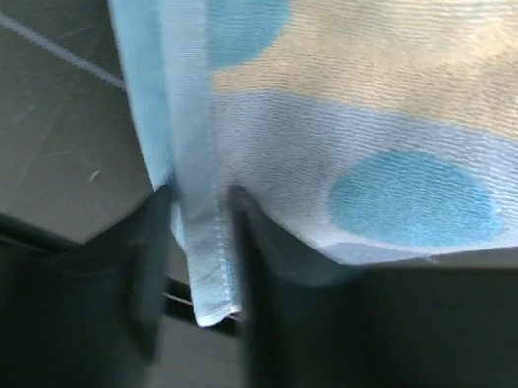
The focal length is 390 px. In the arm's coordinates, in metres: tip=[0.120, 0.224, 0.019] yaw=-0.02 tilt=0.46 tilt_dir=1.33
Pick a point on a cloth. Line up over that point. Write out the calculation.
Cloth: pixel (321, 64)
Where the gripper would land: (199, 198)
Gap right in the image ~ 0.031 m
Gap up in the image ~ 0.057 m
Image right, in the arm's axes = (cos(yaw), sin(yaw)) = (cos(-0.02), sin(-0.02)) = (1.000, -0.020)
Image up, in the arm's axes = (-sin(yaw), cos(yaw)) = (0.020, 1.000)
Move = gap right * image right + gap up * image up = 0.031 * (1.000, -0.020) + 0.057 * (0.020, 1.000) = (0.032, 0.056) m
Target = tip + move = (0.120, 0.224) + (0.032, 0.056) = (0.152, 0.280) m
Distance to move = sqrt(0.032**2 + 0.056**2) = 0.064 m
Lined up before the move (within 0.02 m)? 0.064 >= 0.02, so no
